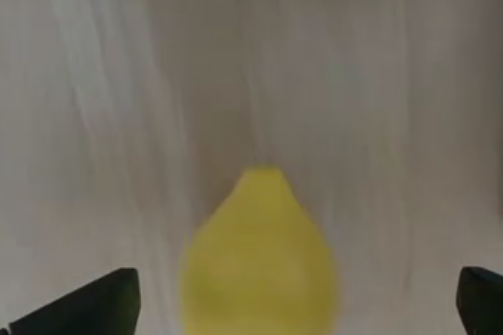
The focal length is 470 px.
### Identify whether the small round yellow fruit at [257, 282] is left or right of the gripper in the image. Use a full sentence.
Aligning the TCP with the small round yellow fruit at [257, 282] requires a shift to the left.

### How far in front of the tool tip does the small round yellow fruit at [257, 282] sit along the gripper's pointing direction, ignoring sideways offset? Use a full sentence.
The along-axis distance from the fingertips to the small round yellow fruit at [257, 282] works out to 0.6 centimetres.

